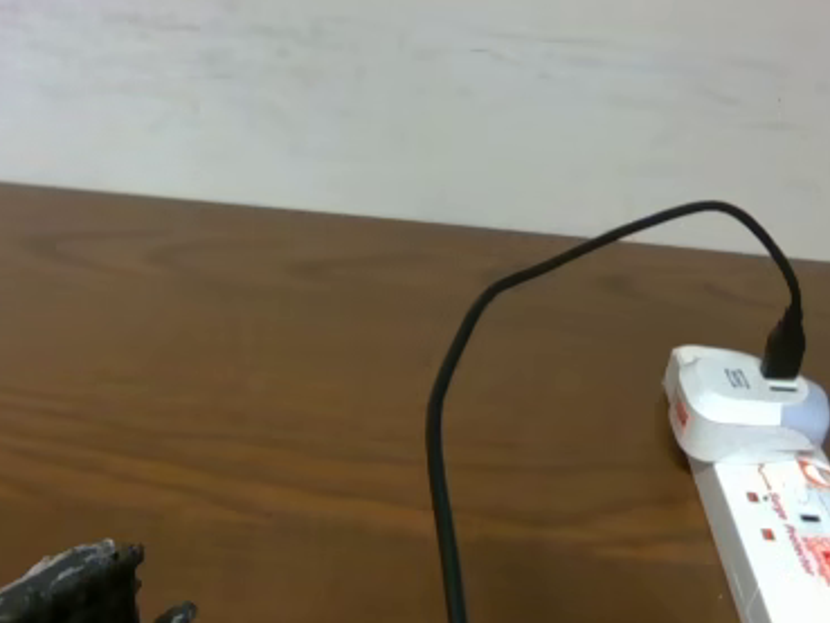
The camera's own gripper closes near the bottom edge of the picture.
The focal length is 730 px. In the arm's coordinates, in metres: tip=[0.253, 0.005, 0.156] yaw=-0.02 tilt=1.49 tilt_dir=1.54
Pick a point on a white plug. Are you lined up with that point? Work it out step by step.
White plug: at (750, 419)
Going straight down, the gripper lands: below the image
Error right in the image ~ 0.133 m
Error up in the image ~ 0.213 m
Image right, in the arm's axes = (cos(yaw), sin(yaw)) = (cos(-0.02), sin(-0.02)) = (1.000, -0.020)
Image up, in the arm's axes = (-sin(yaw), cos(yaw)) = (0.020, 1.000)
Move = error right * image right + error up * image up = 0.133 * (1.000, -0.020) + 0.213 * (0.020, 1.000) = (0.137, 0.210) m
Target = tip + move = (0.253, 0.005) + (0.137, 0.210) = (0.390, 0.215) m
Length of the move = sqrt(0.137**2 + 0.210**2) = 0.251 m
Lined up (within 0.02 m)? 0.251 >= 0.02, so no
